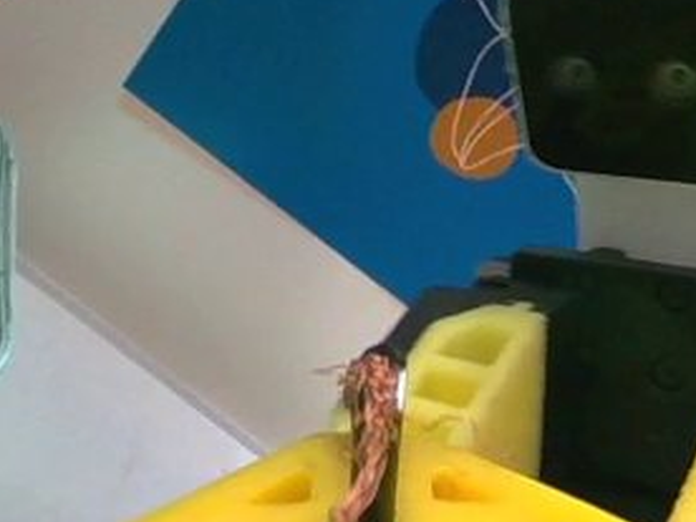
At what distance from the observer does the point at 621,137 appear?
0.181 metres

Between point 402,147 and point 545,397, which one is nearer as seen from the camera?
point 545,397

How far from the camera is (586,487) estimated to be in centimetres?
20.1

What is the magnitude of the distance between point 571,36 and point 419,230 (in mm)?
554

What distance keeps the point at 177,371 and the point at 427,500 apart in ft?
2.436

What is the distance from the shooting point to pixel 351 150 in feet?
2.339

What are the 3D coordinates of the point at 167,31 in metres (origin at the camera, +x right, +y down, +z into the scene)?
(-0.131, -0.167, 0.708)

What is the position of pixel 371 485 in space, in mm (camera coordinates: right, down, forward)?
(2, 18, 83)

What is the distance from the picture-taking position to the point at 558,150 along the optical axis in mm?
189

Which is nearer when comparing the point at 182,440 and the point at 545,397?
the point at 545,397

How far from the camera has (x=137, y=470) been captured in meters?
0.645

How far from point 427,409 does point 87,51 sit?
0.625 metres

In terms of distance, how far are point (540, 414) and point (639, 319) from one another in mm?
26

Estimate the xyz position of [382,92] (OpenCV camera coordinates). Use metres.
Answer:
(0.024, -0.120, 0.693)

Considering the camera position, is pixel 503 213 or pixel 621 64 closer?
pixel 621 64

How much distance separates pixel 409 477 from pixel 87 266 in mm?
735

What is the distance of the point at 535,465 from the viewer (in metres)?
0.188

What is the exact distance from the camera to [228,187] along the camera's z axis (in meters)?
0.742

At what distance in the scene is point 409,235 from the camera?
0.728m

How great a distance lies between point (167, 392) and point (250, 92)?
221mm

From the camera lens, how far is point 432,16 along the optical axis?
66.7 cm
